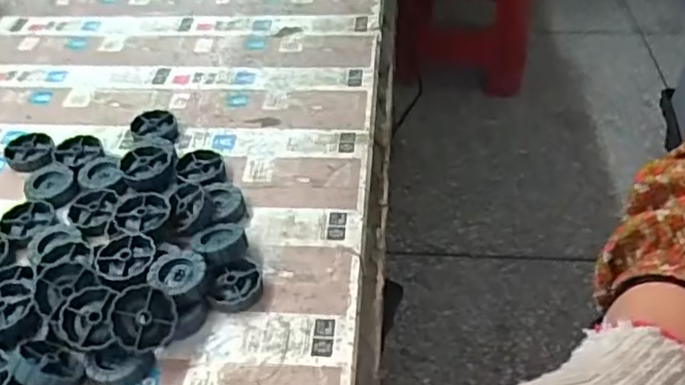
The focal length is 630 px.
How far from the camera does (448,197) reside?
4.432 ft

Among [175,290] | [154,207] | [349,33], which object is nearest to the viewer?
[175,290]

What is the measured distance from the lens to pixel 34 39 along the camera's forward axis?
2.179ft

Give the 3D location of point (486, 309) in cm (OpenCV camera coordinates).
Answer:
(27.4, 22.2, 119.9)

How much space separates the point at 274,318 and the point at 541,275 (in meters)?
0.947

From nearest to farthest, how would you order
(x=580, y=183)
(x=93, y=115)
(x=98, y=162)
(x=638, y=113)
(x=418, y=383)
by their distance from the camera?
(x=98, y=162), (x=93, y=115), (x=418, y=383), (x=580, y=183), (x=638, y=113)

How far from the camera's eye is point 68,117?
0.568m

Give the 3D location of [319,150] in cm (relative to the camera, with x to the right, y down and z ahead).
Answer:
(-1.9, -3.4, 52.0)

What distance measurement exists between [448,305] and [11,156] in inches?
34.12

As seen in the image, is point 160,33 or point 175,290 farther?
point 160,33

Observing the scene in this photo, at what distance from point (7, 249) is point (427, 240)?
0.940 m

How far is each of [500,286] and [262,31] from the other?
0.792 meters

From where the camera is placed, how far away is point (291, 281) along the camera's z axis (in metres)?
0.432

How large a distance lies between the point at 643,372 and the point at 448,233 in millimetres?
1056

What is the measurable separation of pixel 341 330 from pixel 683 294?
198mm

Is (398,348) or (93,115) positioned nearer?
(93,115)

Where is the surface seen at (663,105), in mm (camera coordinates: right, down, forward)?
(729, -198, 1437)

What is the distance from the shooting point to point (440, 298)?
1.213 m

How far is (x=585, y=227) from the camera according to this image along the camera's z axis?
133.1 cm

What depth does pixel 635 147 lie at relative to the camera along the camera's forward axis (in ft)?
4.870

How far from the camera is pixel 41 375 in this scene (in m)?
0.353

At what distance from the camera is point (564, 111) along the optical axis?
1478mm

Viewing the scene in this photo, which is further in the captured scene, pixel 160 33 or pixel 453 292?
pixel 453 292
